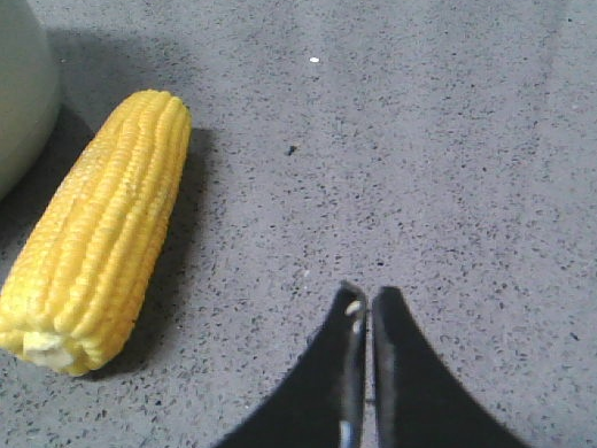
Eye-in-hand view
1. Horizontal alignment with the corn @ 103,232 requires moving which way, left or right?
Left.
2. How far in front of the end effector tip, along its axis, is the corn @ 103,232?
4 in.
